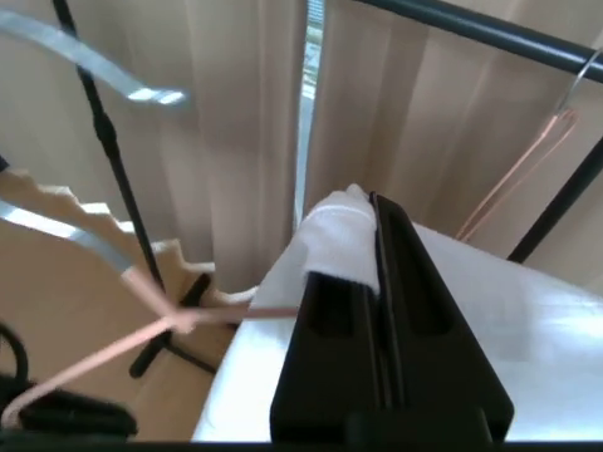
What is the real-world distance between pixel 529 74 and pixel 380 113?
0.809 feet

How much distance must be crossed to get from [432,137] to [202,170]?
60.6 cm

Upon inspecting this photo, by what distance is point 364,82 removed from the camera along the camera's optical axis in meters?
0.681

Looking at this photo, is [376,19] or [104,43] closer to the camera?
[376,19]

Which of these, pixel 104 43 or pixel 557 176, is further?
pixel 104 43

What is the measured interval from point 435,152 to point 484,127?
0.100 m

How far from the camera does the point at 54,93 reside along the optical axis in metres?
1.104

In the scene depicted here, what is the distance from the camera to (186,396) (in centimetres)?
125.0

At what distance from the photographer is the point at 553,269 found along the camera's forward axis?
77.6 centimetres

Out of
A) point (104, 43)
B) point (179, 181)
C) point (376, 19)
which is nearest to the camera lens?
point (376, 19)

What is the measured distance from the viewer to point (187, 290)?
1.411m

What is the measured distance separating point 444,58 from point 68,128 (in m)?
1.072

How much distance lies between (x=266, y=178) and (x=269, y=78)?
0.275 metres

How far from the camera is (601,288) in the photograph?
2.449 feet

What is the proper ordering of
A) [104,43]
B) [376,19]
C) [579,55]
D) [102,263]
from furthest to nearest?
[102,263] → [104,43] → [376,19] → [579,55]

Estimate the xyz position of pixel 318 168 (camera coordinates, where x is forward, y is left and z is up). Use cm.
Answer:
(87.9, -3.9, 12.4)

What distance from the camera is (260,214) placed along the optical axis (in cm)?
110.9

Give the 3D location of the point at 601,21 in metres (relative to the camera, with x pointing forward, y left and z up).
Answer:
(0.455, -0.362, 0.247)

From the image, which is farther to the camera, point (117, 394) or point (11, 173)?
point (11, 173)

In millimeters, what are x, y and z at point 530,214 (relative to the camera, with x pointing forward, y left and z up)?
(703, -418, 22)

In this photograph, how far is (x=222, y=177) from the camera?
1033 millimetres

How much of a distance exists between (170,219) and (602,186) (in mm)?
1141

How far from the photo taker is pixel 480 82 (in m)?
0.586
